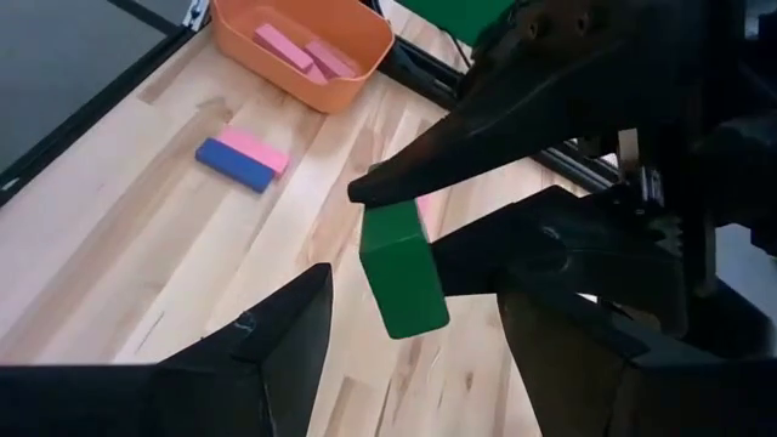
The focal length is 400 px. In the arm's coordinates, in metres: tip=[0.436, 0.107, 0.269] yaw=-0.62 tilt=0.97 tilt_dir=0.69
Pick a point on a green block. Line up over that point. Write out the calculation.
Green block: pixel (404, 273)
Where the gripper would land: (280, 402)
Gap right in the image ≈ -0.014 m (measured in the arm's xy plane; from this camera angle, the point appears right of the landing spot)
Gap up in the image ≈ -0.008 m (measured in the arm's xy plane; from this camera angle, the point appears above the landing spot)
Image right, in the arm's axes = (cos(yaw), sin(yaw)) = (cos(-0.62), sin(-0.62)) = (0.814, -0.581)
Image up, in the arm's axes = (-sin(yaw), cos(yaw)) = (0.581, 0.814)
Move = gap right × image right + gap up × image up = -0.014 × (0.814, -0.581) + (-0.008) × (0.581, 0.814) = (-0.016, 0.002) m
Target = tip + move = (0.436, 0.107) + (-0.016, 0.002) = (0.420, 0.109) m
Distance to move = √((-0.016)² + 0.002²) = 0.016 m
Lined up before the move (within 0.02 m)? 0.016 < 0.02, so yes
